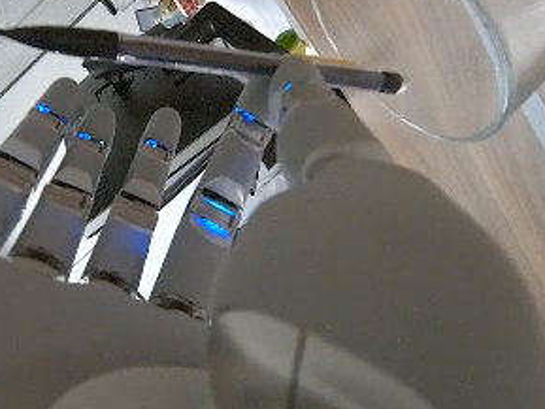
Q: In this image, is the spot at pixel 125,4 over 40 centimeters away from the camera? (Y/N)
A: Y
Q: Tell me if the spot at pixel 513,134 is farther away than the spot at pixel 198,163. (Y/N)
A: N
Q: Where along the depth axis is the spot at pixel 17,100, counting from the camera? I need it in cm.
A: ~194.6 centimeters
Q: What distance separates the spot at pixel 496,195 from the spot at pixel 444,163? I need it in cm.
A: ~5.4 centimeters
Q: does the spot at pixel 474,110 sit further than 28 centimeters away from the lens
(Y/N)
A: N
